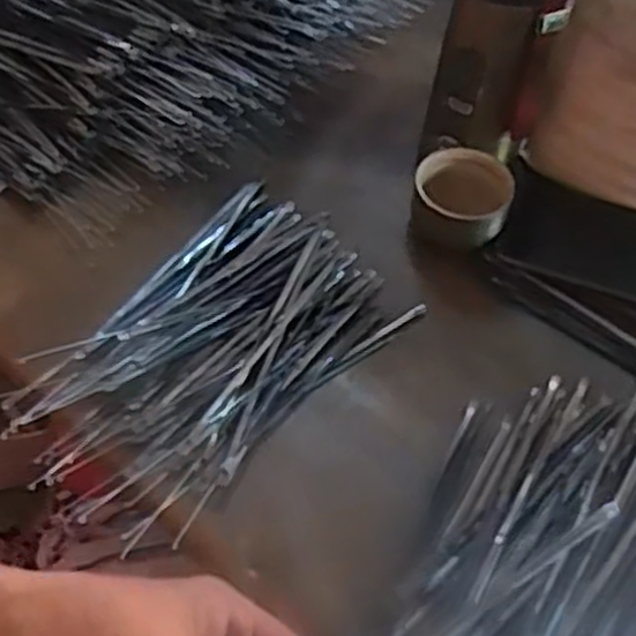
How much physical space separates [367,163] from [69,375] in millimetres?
285

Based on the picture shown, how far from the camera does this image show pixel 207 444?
496mm

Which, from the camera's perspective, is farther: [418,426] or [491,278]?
[491,278]

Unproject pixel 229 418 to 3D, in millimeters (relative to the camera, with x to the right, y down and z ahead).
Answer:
(-55, 59, 502)

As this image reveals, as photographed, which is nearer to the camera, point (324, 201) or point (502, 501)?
point (502, 501)

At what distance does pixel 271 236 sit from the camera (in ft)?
1.915

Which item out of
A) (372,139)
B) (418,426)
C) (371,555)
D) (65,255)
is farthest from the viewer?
(372,139)

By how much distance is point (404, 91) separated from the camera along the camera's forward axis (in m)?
0.699

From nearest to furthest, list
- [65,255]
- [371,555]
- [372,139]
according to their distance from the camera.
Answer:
[371,555]
[65,255]
[372,139]

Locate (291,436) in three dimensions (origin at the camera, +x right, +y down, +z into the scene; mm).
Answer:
(-19, 72, 521)

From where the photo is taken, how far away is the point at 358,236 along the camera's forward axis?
60.1 centimetres

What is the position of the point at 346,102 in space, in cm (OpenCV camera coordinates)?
(2.2, -18.0, 69.2)

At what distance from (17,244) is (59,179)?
58 mm

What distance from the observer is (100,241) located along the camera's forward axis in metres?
0.589

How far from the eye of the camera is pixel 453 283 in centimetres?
58.9

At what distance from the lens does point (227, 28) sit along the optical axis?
62.1 centimetres

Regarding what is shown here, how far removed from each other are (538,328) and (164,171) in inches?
11.01

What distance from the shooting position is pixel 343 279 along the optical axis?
57.0 centimetres

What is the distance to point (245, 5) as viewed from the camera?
63.2 cm

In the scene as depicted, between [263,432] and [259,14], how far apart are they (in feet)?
1.065

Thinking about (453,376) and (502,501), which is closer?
(502,501)

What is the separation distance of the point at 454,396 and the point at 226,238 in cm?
18.7

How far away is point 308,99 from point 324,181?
91 mm
